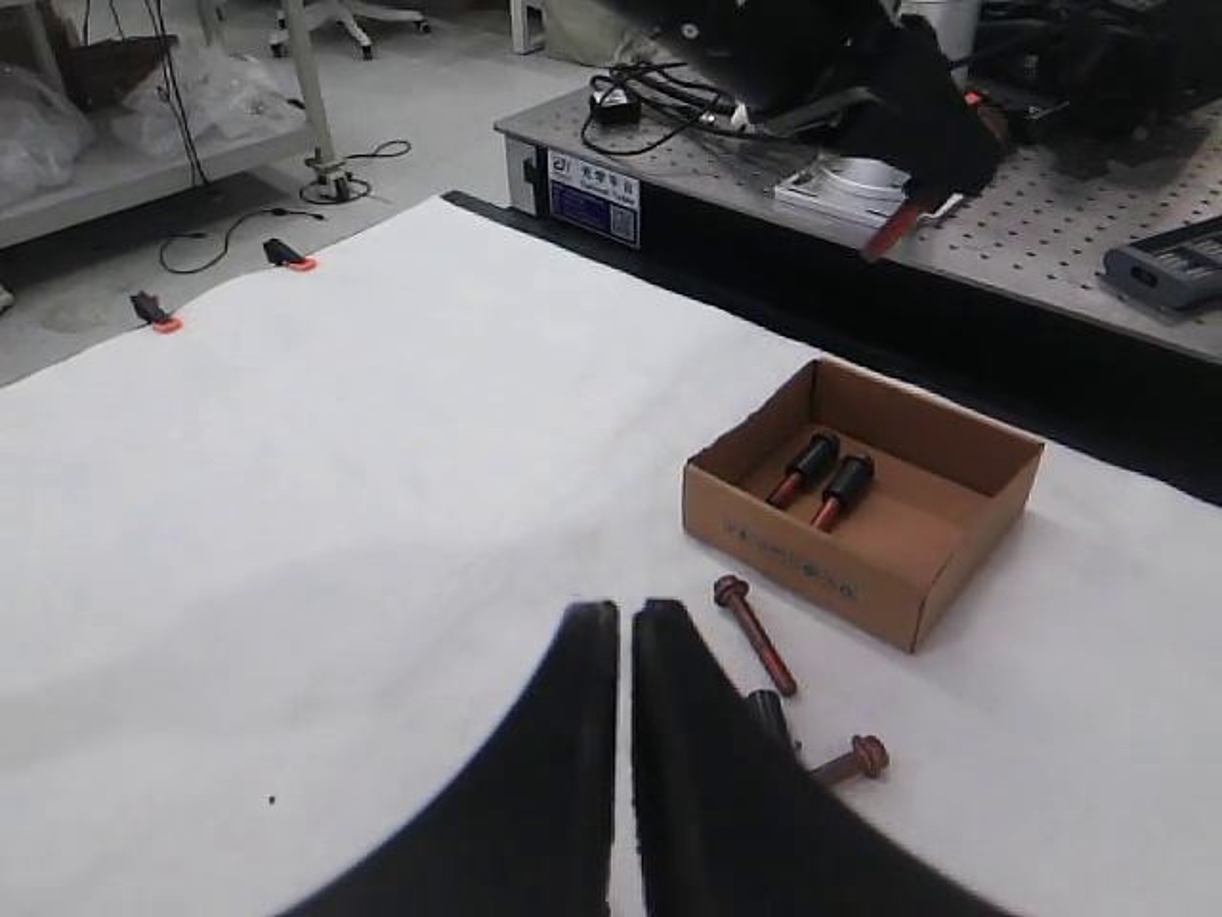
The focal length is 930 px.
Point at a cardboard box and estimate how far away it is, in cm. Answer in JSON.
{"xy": [951, 469], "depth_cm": 56.9}
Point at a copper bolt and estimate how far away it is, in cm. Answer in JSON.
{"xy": [728, 591], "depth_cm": 49.9}
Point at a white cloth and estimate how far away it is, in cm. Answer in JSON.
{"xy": [308, 520], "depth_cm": 56.9}
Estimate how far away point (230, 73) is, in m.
2.62
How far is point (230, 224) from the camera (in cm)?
249.8
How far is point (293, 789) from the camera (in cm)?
43.1
